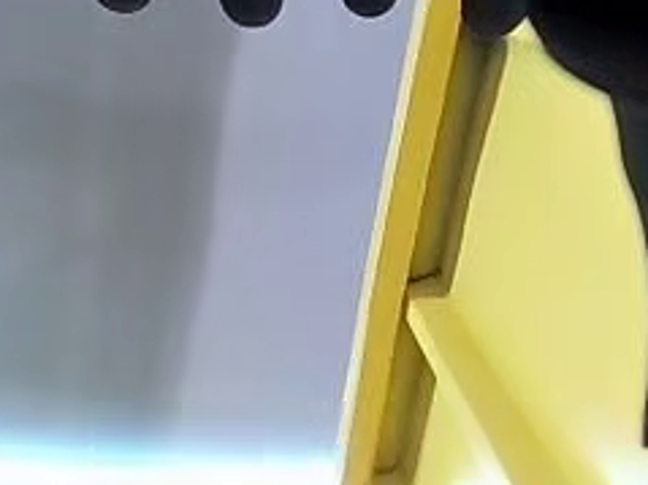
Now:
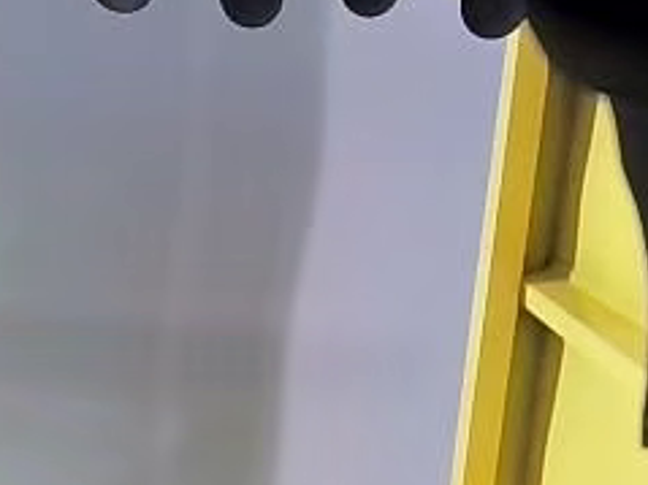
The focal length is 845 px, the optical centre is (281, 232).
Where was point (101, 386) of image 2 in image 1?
[19, 153]
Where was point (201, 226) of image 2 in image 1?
out of view
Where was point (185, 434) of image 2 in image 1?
[110, 208]
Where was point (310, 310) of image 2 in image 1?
[242, 80]
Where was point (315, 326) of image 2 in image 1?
[247, 98]
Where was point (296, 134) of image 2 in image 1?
out of view
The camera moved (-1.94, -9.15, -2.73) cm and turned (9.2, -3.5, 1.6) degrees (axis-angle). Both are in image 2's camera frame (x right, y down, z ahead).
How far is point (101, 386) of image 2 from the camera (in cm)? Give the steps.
Match in image 1: (19, 153)
Lens distortion: small
With the camera's turn undone = (19, 153) rotated by (-9.2, 3.5, -1.6) degrees = (75, 296)
Disparity in y = 296 − 386 = -90 px
Pixels from centre = 296 − 232 = 64 px
Depth = (focal length × move down − pixels from centre × move ahead) / disparity = (845 × (-9.15) − 64 × (-2.73)) / (-90) = (-7731.75 − (-174.72)) / (-90) = -7557.03 / (-90) = 84.0 cm
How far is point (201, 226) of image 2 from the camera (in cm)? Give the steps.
Match in image 1: out of view, so can't triangulate
Depth by eye ≈ 82.7 cm
